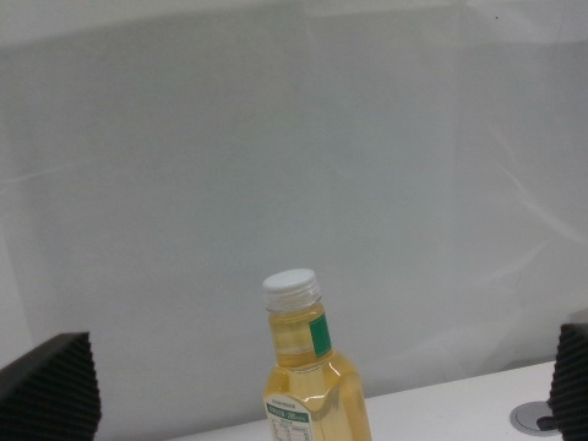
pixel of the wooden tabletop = Not in this picture
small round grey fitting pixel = (540, 418)
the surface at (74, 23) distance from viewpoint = 21 inches
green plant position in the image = No green plant in view
